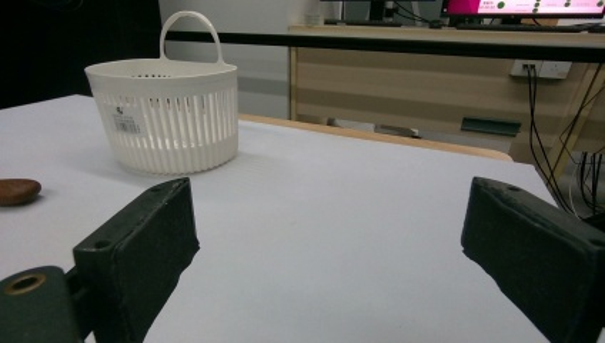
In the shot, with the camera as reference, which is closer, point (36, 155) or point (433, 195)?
point (433, 195)

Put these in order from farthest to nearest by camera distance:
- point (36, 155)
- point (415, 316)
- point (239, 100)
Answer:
1. point (239, 100)
2. point (36, 155)
3. point (415, 316)

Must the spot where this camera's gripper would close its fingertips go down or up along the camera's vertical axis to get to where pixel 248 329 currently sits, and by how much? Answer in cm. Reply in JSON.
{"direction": "down", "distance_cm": 7.8}

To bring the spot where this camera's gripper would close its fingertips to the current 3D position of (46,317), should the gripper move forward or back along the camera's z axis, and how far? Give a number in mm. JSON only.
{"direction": "back", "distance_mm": 65}

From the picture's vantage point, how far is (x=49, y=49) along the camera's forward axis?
3.398ft

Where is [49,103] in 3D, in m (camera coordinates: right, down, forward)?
(-0.476, -0.127, 0.579)

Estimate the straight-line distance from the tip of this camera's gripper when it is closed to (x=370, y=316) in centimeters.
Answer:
10.2

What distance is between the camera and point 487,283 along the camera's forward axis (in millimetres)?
197

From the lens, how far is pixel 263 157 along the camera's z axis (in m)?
0.374

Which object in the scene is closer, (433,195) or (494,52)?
(433,195)

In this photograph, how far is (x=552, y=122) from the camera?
3.905 feet

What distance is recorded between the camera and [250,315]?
0.573ft

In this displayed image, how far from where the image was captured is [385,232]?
0.245 metres

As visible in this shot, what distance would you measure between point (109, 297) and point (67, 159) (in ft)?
1.254

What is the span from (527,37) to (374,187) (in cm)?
118.8

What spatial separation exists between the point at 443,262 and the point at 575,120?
1.349 m

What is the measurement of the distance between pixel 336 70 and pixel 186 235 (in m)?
1.446

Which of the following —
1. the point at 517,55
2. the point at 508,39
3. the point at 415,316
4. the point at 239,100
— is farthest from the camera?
the point at 239,100

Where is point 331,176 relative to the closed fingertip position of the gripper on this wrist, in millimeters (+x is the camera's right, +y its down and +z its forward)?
(23, -1, 221)

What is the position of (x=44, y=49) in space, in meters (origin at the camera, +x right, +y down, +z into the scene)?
(-0.853, -0.404, 1.023)

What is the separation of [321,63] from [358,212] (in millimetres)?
1291

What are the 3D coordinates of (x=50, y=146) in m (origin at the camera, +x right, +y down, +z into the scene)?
(-0.319, -0.031, 0.391)

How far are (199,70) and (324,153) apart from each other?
7.19 inches

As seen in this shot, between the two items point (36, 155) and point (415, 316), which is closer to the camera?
point (415, 316)

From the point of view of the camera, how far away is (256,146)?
0.405 metres

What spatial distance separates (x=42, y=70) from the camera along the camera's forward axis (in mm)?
1022

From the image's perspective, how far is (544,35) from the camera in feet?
3.588
